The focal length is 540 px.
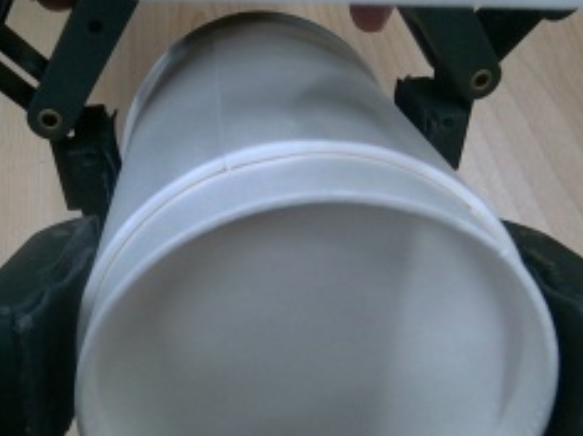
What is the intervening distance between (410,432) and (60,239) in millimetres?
59

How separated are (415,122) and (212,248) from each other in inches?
3.36

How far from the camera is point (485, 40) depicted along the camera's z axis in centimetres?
12.3

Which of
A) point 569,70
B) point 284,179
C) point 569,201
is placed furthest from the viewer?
point 569,70

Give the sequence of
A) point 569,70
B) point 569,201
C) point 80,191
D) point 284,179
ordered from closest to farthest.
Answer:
point 284,179, point 80,191, point 569,201, point 569,70

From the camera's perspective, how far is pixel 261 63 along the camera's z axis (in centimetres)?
9.3

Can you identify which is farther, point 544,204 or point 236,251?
point 544,204

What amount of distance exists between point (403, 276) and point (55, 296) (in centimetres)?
4.4

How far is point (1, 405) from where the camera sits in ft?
0.206

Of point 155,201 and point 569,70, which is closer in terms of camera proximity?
point 155,201

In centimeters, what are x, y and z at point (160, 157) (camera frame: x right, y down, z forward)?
(-1.8, -0.9, 7.4)

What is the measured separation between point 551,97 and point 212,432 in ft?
0.619

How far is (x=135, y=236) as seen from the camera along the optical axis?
0.065m

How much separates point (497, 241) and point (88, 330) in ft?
0.163

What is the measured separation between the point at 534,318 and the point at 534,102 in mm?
161

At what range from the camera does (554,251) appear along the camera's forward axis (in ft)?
0.283

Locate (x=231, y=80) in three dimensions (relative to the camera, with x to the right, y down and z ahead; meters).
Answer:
(-0.010, -0.022, 0.088)

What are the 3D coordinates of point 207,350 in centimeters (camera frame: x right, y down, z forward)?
(-1.1, 1.7, 6.8)

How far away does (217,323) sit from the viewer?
67 mm

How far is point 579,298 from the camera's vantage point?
7.4cm

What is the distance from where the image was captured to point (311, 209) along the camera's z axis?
0.062 metres

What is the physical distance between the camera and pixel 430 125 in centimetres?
13.0

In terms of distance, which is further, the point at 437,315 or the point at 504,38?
the point at 504,38
